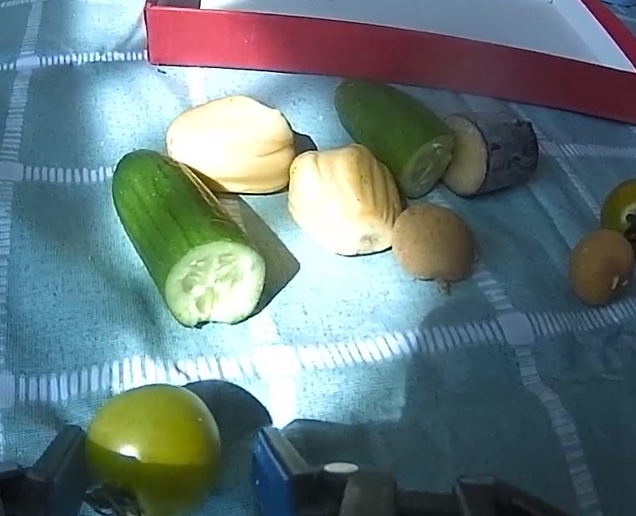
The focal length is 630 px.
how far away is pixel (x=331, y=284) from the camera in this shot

22.7 centimeters

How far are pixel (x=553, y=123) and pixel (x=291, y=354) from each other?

23.0 centimeters

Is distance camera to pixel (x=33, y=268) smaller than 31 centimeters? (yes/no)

yes

